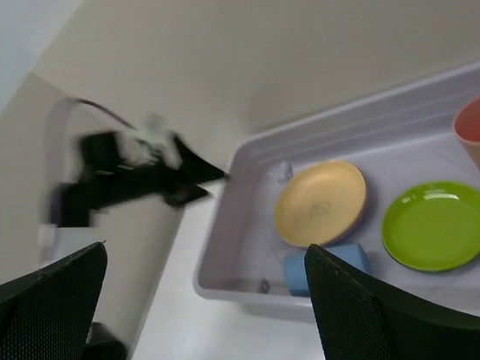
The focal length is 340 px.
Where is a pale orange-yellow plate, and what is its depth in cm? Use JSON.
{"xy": [321, 204], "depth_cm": 70.2}
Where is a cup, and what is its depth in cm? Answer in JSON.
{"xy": [471, 121], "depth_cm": 46.6}
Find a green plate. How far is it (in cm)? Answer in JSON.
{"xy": [434, 225], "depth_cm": 52.7}
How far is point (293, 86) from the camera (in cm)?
66.2
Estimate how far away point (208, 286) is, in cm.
69.8
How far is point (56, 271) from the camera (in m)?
0.11
